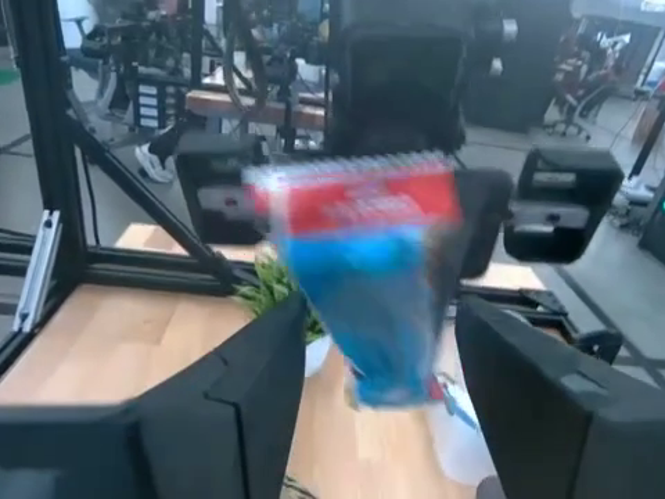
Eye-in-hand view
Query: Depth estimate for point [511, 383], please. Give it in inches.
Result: 3.2 in
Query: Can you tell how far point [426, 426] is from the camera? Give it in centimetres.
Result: 49.4 cm
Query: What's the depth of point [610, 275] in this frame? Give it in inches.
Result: 115.4 in
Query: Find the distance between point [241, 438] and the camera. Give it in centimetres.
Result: 6.1 cm
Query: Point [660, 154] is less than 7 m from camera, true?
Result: Yes
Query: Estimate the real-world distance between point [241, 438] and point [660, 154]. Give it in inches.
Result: 193.4 in
